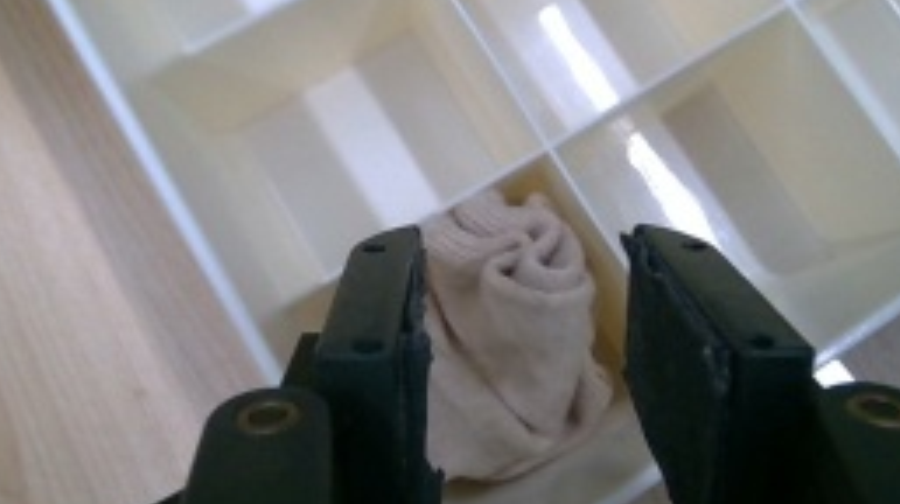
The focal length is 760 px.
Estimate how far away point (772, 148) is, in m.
0.20
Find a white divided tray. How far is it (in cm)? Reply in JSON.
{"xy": [810, 36], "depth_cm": 16.6}
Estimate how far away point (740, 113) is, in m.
0.20
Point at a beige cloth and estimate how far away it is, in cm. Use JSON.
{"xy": [520, 386], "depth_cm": 14.8}
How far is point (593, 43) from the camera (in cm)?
21.3
